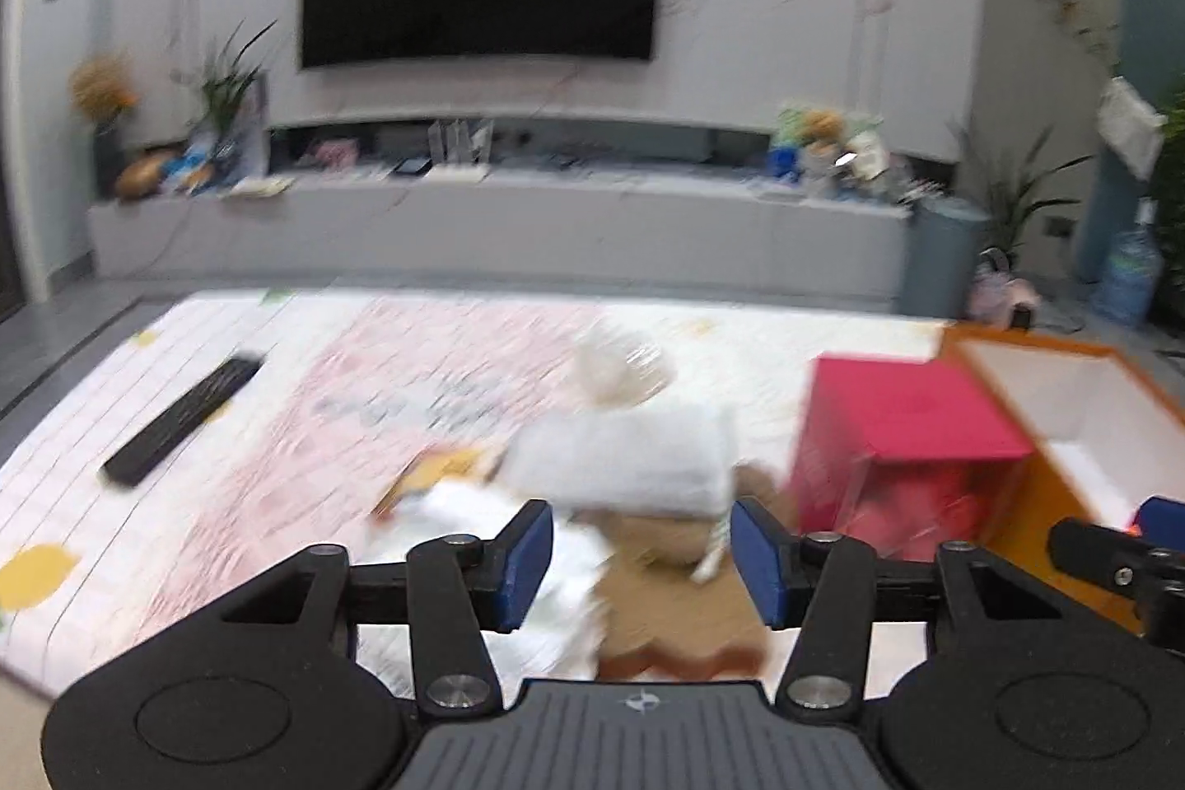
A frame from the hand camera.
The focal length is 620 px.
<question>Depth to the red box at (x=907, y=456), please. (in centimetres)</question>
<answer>29.6 cm</answer>
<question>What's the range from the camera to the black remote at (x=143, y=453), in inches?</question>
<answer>15.1 in</answer>
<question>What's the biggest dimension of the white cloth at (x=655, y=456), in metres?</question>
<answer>0.136 m</answer>
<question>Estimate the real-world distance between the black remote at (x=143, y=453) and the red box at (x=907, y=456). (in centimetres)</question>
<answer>56.0 cm</answer>
